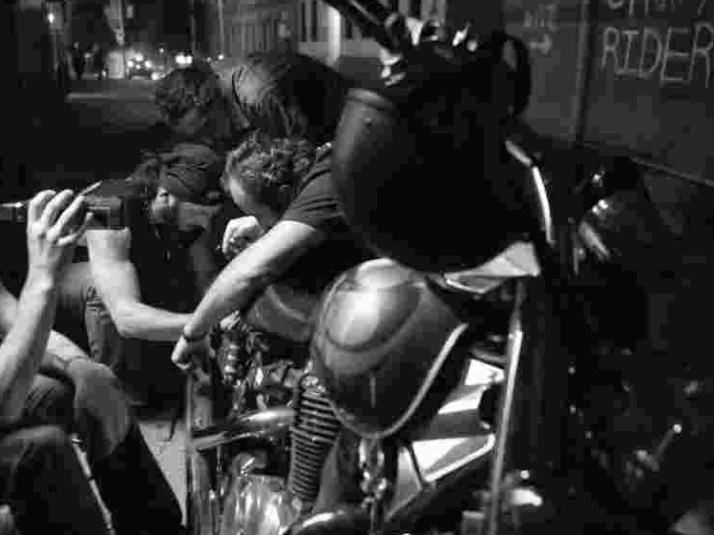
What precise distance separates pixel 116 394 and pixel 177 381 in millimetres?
1313

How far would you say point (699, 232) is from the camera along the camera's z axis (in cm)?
215

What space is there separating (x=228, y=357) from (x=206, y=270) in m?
0.70

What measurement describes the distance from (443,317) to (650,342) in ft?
0.97

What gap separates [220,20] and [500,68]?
49.9ft

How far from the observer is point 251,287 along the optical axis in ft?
6.82

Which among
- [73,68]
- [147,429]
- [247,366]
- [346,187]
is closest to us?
[346,187]

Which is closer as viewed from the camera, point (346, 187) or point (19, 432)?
point (346, 187)

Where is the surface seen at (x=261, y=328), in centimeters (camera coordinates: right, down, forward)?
(-26, 17, 215)

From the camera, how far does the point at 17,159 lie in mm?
5931

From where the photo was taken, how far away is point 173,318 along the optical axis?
8.15ft

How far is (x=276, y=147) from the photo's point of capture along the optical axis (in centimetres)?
226

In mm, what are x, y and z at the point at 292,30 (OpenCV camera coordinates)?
(-679, -2500, 8274)

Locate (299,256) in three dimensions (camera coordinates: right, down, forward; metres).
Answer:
(-0.15, -0.03, 2.07)

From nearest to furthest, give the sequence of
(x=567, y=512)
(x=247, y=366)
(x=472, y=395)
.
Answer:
(x=567, y=512) < (x=472, y=395) < (x=247, y=366)

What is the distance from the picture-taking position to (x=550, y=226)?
946 mm

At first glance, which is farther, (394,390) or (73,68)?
(73,68)

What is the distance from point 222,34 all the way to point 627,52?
12985mm

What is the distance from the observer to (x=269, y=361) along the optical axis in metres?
2.19

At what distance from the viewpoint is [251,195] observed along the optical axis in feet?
7.43

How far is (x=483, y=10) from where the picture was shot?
4.40 m

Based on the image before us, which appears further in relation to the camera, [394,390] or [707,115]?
[707,115]

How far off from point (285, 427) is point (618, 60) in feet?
7.00
